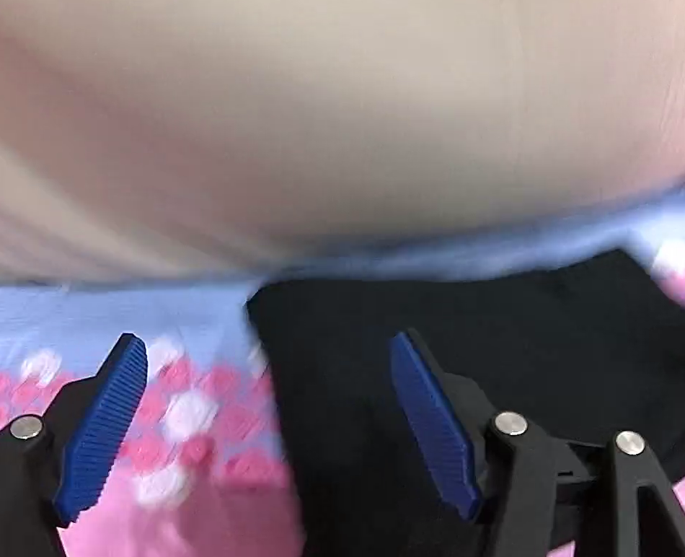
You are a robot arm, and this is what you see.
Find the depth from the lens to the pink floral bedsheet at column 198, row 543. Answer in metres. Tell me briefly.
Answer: 0.203m from the camera.
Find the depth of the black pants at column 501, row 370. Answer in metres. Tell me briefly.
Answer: 0.251m from the camera.
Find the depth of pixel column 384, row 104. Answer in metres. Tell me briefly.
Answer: 0.234m from the camera.
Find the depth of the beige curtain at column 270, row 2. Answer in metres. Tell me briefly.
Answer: 0.183m from the camera.
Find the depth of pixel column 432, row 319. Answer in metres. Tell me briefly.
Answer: 0.280m from the camera.
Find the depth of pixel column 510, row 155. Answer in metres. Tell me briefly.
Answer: 0.282m from the camera.
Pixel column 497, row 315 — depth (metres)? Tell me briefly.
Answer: It's 0.281m away.
